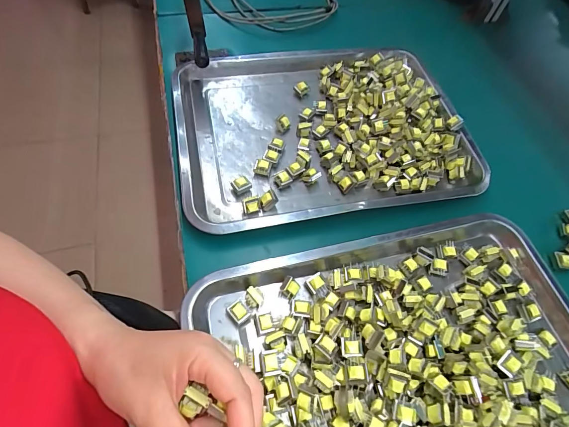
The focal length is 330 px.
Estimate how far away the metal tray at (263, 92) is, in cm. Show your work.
Opposite edges: (180, 190), (477, 145)
Real span: about 39.9 cm
Span in pixels = sqrt((477 - 180)^2 + (190 - 145)^2) = 300 px
Distance = focal length * real span / span in pixels = 330 * 39.9 / 300 = 43.9 cm
